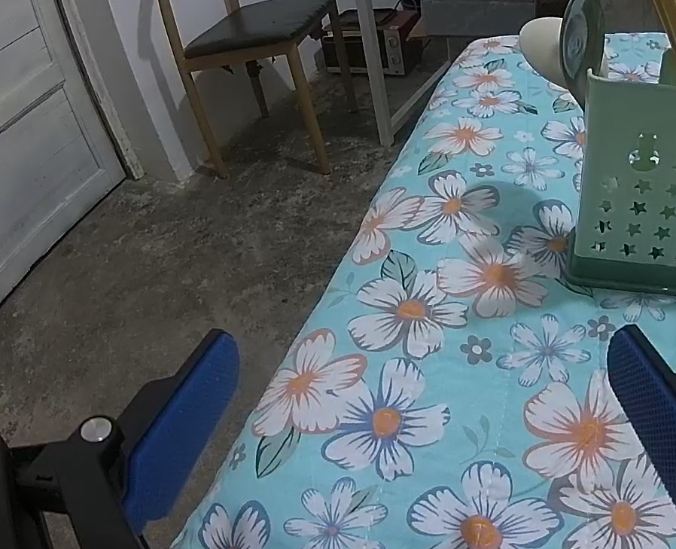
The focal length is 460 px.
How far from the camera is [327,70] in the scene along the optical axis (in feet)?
5.631

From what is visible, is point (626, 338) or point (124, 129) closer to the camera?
point (626, 338)

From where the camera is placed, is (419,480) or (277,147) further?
(277,147)

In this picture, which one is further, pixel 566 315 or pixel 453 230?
pixel 453 230

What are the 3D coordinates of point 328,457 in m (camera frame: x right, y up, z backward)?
(-0.008, -0.095, -0.228)

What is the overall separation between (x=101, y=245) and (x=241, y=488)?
123.3 centimetres

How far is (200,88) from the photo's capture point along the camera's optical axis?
1.307 meters

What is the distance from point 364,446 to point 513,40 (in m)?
0.514

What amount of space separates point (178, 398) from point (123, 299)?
1119mm

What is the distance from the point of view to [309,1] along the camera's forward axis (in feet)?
3.722

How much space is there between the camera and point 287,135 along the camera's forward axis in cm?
143.6

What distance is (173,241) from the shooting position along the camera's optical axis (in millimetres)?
1189

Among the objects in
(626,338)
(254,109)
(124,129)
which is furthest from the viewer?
(254,109)

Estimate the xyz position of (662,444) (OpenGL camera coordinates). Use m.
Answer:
(0.061, -0.037, -0.070)

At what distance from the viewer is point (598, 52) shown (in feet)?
0.595

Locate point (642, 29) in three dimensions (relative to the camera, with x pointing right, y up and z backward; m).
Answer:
(0.841, 0.676, -0.956)

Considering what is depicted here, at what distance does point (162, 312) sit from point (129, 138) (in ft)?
2.216

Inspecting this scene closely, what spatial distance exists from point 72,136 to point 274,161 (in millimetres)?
683

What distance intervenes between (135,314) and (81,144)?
2.168 ft

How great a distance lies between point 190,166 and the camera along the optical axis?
1401mm

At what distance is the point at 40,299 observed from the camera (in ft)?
3.792

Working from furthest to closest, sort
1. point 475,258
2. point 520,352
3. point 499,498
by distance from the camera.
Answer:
1. point 475,258
2. point 520,352
3. point 499,498

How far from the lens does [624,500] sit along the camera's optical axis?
17.1 cm
